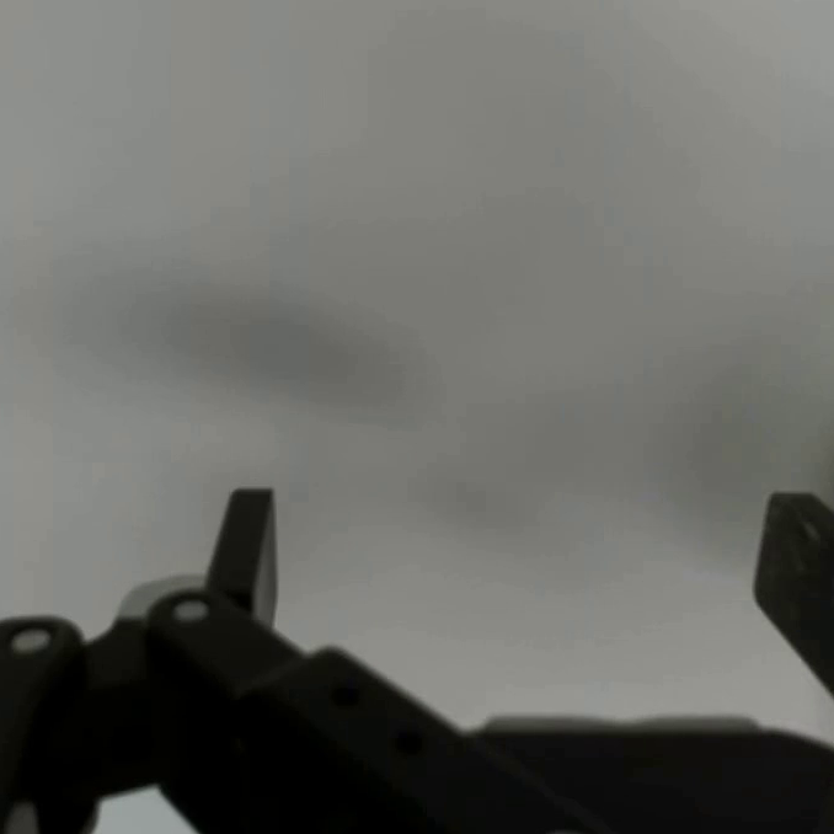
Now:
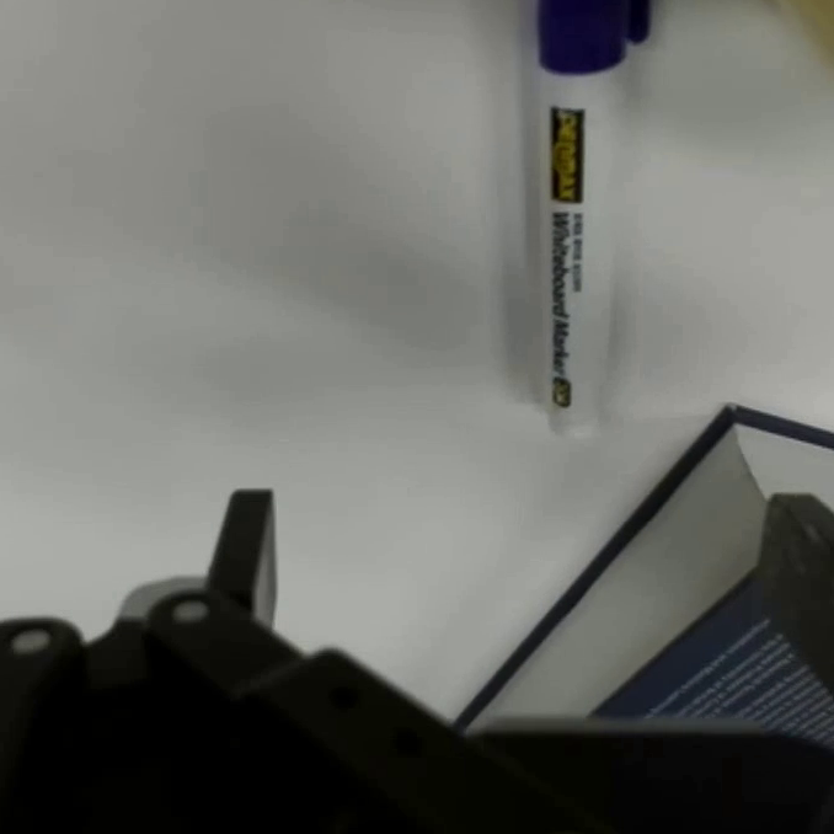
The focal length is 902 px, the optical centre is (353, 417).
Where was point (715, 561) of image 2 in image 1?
out of view
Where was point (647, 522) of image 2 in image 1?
out of view
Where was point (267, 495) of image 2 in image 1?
on the gripper
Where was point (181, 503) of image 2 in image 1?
out of view
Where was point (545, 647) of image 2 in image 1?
out of view
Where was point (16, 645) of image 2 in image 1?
on the gripper
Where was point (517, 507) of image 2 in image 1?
out of view
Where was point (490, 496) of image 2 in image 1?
out of view
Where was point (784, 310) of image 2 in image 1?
out of view
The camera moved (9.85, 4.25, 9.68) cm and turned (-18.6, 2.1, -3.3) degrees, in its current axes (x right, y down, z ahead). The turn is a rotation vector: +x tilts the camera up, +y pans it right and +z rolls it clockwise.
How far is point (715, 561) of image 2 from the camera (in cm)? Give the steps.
Match in image 1: out of view, so can't triangulate
Depth by eye ≈ 23.3 cm
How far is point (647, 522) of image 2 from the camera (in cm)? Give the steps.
Match in image 1: out of view, so can't triangulate
Depth by eye ≈ 26.3 cm
